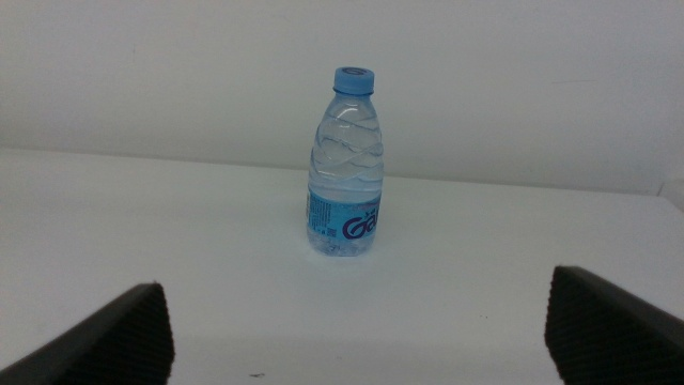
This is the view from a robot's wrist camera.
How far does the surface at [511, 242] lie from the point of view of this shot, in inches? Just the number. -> 20.0
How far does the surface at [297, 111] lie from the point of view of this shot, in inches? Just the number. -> 24.2
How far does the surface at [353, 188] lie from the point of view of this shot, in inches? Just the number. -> 15.4
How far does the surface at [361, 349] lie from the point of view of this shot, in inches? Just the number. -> 13.9
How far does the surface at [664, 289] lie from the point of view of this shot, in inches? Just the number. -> 17.9
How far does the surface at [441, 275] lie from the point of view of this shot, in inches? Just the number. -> 17.4
